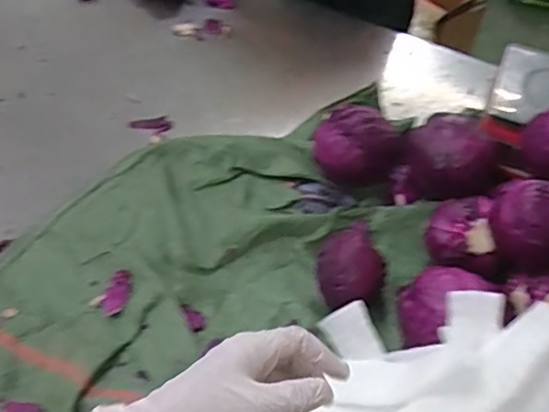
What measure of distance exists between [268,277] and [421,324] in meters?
0.217

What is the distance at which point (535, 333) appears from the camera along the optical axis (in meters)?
0.512

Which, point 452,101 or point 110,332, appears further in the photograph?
point 452,101

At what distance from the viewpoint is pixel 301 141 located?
0.908 metres

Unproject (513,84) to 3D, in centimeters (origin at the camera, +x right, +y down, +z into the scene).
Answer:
(39.5, -20.1, 91.8)

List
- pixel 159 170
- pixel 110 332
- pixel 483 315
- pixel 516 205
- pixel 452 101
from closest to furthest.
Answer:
1. pixel 483 315
2. pixel 516 205
3. pixel 110 332
4. pixel 159 170
5. pixel 452 101

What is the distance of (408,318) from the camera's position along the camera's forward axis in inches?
24.57

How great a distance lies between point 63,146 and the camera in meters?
1.049

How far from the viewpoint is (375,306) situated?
2.310 ft

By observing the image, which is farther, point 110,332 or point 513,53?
point 513,53

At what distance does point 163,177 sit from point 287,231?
0.214 meters

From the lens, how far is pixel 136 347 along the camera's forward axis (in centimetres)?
68.2

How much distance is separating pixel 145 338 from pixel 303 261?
233mm

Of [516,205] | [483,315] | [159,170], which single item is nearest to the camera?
[483,315]

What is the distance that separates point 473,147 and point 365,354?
34.3cm

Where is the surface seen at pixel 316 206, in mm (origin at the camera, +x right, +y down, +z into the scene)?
(64, 1, 854)

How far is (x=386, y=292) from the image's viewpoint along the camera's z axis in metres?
0.717

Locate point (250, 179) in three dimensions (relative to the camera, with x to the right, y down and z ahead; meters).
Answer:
(-0.037, -0.041, 0.888)

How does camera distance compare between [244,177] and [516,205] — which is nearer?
[516,205]

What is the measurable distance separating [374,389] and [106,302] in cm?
35.4

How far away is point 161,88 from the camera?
3.463 ft

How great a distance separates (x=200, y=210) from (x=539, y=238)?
46.5 centimetres

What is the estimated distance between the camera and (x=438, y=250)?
2.325 ft
